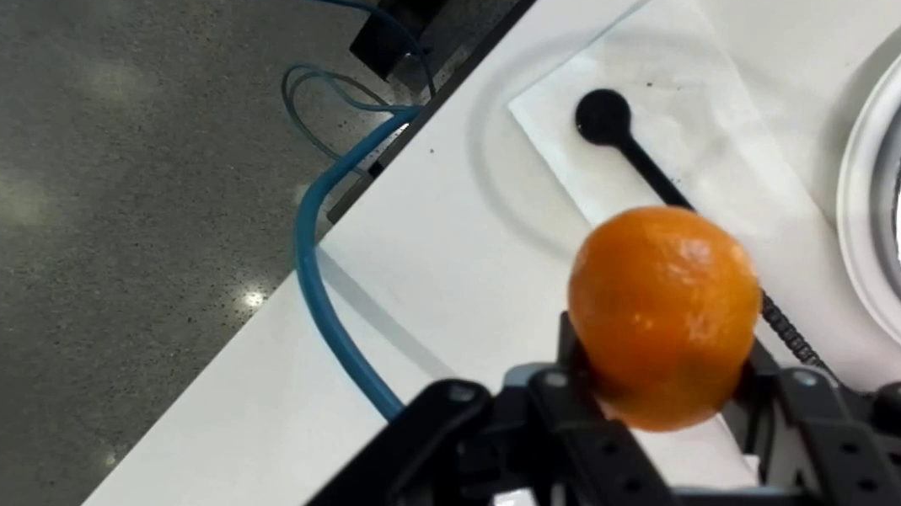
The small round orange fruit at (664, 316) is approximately 4.4 centimeters in width.
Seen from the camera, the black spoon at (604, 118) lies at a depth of 24.1 centimeters.
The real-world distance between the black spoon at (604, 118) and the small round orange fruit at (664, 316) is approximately 12.8 centimeters.
